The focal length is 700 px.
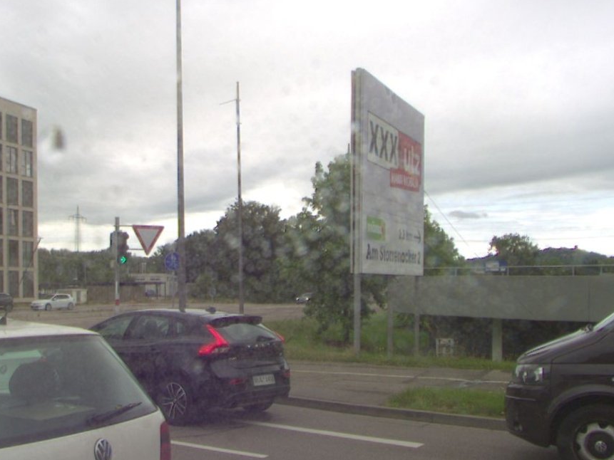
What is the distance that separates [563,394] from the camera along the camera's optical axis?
659 centimetres

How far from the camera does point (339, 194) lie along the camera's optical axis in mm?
31758

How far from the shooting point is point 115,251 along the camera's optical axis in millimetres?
17254

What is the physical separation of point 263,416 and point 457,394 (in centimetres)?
285

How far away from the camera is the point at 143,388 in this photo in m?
3.33

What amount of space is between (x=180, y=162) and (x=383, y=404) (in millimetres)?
11242

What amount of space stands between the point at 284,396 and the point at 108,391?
19.3ft

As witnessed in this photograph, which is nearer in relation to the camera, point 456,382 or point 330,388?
point 330,388

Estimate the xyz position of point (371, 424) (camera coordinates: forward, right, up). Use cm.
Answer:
(912, 80, -241)

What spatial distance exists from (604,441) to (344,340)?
85.8ft

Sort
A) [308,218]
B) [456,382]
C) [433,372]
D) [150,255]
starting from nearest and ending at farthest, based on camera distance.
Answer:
[456,382]
[433,372]
[150,255]
[308,218]

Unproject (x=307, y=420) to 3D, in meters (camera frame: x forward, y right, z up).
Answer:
(9.26, 0.01, -2.42)

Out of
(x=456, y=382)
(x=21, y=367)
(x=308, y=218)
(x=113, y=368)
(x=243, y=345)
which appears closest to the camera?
(x=21, y=367)

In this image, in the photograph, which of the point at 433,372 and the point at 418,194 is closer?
the point at 433,372

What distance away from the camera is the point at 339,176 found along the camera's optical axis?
1242 inches

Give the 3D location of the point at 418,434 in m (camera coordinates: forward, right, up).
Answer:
(8.61, 1.31, -2.36)

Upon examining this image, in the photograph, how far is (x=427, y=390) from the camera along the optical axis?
33.8 ft

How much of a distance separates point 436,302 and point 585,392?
1833cm

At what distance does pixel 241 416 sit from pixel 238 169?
2608cm

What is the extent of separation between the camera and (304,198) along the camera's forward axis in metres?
34.1

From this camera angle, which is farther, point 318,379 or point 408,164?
point 408,164

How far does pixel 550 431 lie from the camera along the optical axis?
6569 mm

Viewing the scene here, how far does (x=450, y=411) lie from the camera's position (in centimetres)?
954
